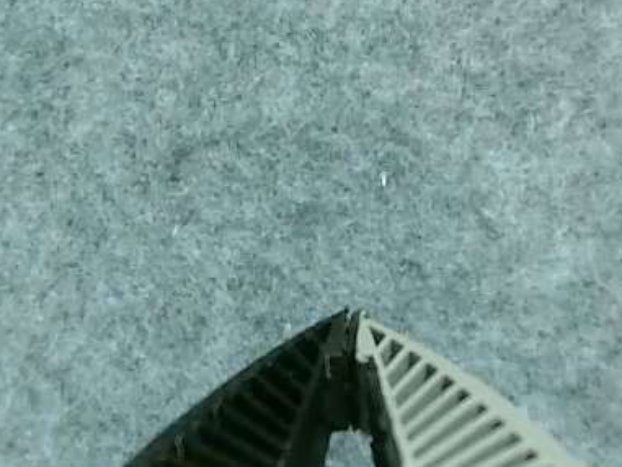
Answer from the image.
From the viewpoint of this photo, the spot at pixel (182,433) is 3.9in away.
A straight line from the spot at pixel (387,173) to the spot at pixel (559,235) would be 1.4in long.
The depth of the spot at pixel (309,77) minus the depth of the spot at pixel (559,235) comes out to 0.9in.
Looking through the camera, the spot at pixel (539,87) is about 5.6in away.
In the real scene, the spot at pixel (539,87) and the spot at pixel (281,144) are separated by 2.1in, point to point.
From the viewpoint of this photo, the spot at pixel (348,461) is 5.4in away.
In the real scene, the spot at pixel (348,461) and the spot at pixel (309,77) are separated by 3.1in, point to point.
